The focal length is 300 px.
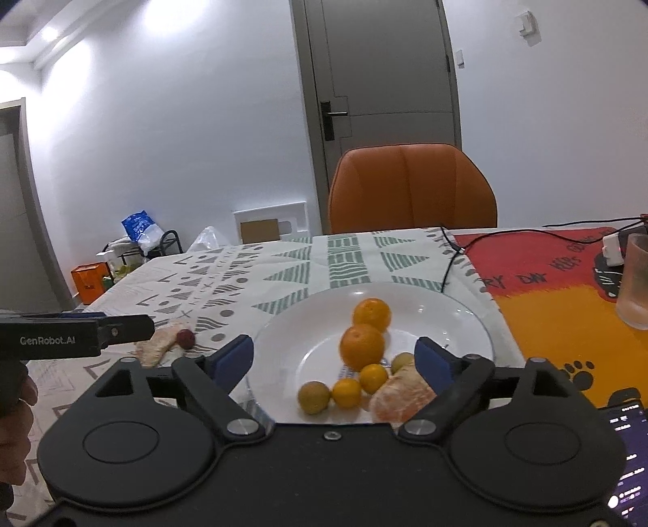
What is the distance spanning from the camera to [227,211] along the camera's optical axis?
1840mm

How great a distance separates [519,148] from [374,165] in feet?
2.259

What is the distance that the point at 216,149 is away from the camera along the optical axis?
1675mm

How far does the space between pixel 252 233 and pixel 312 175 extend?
51.1cm

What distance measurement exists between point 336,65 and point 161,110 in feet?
3.790

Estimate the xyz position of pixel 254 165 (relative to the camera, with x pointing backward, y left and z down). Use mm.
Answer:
(-1715, 470, -616)

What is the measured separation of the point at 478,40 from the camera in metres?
1.005

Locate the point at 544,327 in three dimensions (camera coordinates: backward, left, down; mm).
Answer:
(-278, -242, 69)

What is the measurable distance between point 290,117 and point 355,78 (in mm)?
444

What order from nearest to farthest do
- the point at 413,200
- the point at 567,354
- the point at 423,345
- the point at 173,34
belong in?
the point at 423,345 → the point at 567,354 → the point at 413,200 → the point at 173,34

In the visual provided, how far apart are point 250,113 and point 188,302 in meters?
1.535

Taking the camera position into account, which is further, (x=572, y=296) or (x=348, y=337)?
(x=572, y=296)

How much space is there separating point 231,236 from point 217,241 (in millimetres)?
177

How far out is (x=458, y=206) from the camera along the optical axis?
80.1cm

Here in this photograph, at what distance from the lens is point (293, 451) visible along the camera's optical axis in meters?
0.050

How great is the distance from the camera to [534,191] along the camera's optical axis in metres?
0.941

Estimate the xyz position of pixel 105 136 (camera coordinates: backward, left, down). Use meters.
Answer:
(-1.608, 1.684, -0.968)

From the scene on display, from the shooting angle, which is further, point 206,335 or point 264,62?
point 264,62

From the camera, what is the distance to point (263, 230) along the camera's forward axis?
71.68 inches

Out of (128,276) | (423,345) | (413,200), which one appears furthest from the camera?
(413,200)

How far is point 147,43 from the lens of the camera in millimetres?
1335

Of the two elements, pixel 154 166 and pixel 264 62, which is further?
pixel 154 166

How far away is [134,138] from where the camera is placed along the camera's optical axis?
1.629 metres
